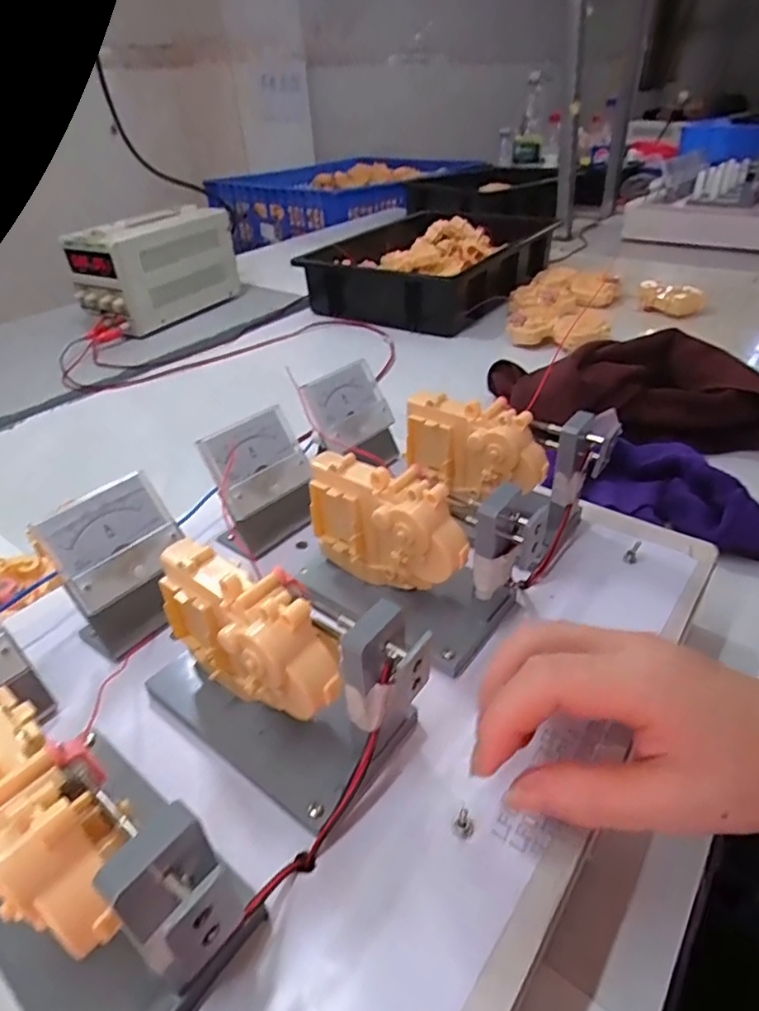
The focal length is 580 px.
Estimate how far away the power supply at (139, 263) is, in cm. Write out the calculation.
Edges: (74, 294), (235, 253)
Actual span ≈ 28.6 cm
Span in pixels = sqrt((235 - 74)^2 + (294 - 253)^2) = 166 px
Distance from the camera = focal length * actual span / span in pixels = 580 * 28.6 / 166 = 99.9 cm
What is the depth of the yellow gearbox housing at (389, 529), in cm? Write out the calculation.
Edges: (313, 530), (464, 531)
Actual span ≈ 8.3 cm
Span in pixels = sqrt((464 - 313)^2 + (531 - 530)^2) = 151 px
Distance from the camera = focal length * actual span / span in pixels = 580 * 8.3 / 151 = 31.9 cm
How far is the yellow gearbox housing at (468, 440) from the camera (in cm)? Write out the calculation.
Edges: (406, 452), (545, 452)
Actual span ≈ 9.0 cm
Span in pixels = 545 - 406 = 139 px
Distance from the camera = focal length * actual span / span in pixels = 580 * 9.0 / 139 = 37.6 cm
